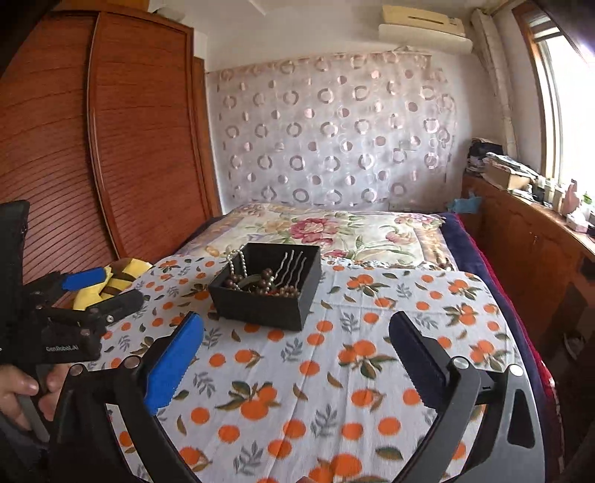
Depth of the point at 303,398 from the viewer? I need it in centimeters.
19.4 cm
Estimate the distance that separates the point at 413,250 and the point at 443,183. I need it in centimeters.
132.2 cm
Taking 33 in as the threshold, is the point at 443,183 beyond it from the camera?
Yes
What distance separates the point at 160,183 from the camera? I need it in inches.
38.7 in
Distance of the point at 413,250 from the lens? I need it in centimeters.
93.2 cm
